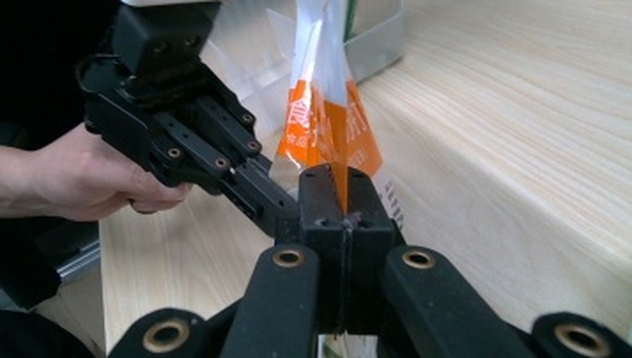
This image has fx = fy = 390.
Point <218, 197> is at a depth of 0.321 m.
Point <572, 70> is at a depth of 0.313 m.
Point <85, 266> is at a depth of 1.237 m.
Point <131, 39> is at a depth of 0.175 m.
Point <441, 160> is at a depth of 0.283 m.
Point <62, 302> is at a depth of 0.395 m.
